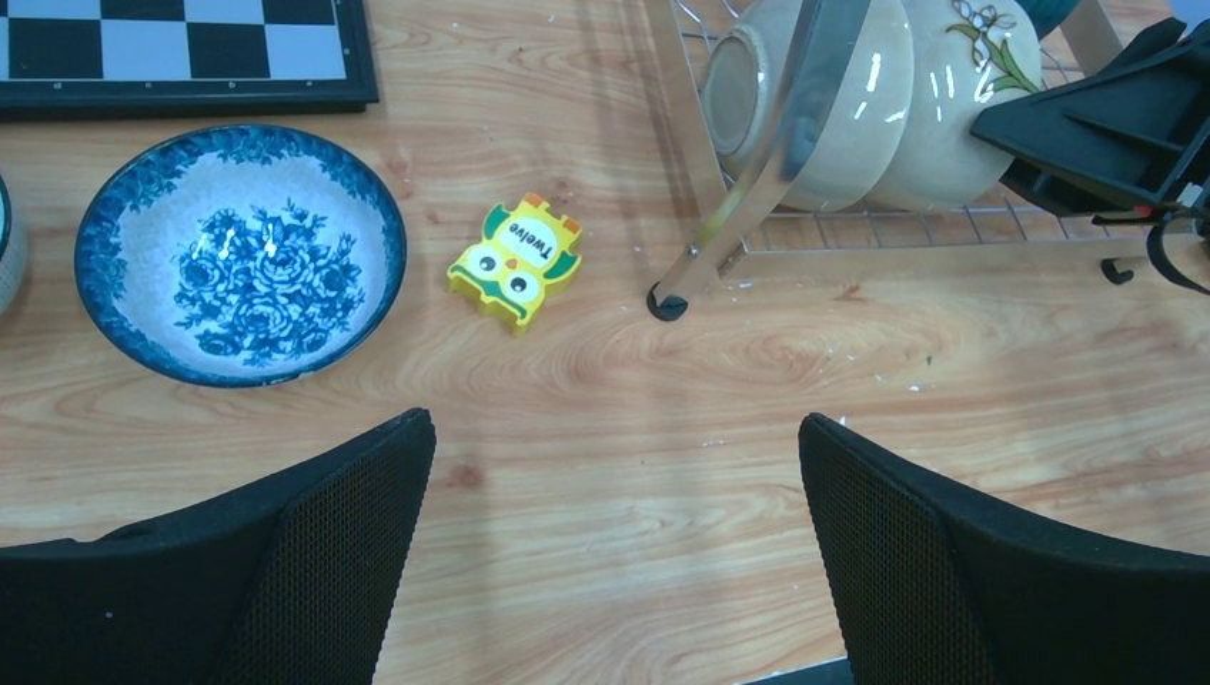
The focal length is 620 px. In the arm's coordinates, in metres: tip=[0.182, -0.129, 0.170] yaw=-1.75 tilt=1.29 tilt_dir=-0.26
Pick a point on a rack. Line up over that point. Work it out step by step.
Rack: pixel (736, 241)
Going straight down, the gripper lands at: (522, 514)
Error right in the image ≈ 0.078 m
Error up in the image ≈ 0.117 m
Image right, in the arm's axes = (cos(yaw), sin(yaw)) = (cos(-1.75), sin(-1.75)) = (-0.178, -0.984)
Image up, in the arm's axes = (-sin(yaw), cos(yaw)) = (0.984, -0.178)
Move = error right × image right + error up × image up = 0.078 × (-0.178, -0.984) + 0.117 × (0.984, -0.178) = (0.101, -0.098) m
New position = tip + move = (0.182, -0.129) + (0.101, -0.098) = (0.283, -0.227) m
Distance to move = √(0.101² + (-0.098)²) = 0.141 m
Already lined up (within 0.02 m)? 0.141 ≥ 0.02, so no
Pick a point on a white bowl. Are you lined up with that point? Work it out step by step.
White bowl: pixel (241, 243)
Going straight down, the gripper lands at: (522, 514)
Error right in the image ≈ -0.144 m
Error up in the image ≈ 0.112 m
Image right, in the arm's axes = (cos(yaw), sin(yaw)) = (cos(-1.75), sin(-1.75)) = (-0.178, -0.984)
Image up, in the arm's axes = (-sin(yaw), cos(yaw)) = (0.984, -0.178)
Move = error right × image right + error up × image up = -0.144 × (-0.178, -0.984) + 0.112 × (0.984, -0.178) = (0.136, 0.122) m
New position = tip + move = (0.182, -0.129) + (0.136, 0.122) = (0.318, -0.007) m
Distance to move = √(0.136² + 0.122²) = 0.183 m
Lined up (within 0.02 m)? 0.183 ≥ 0.02, so no
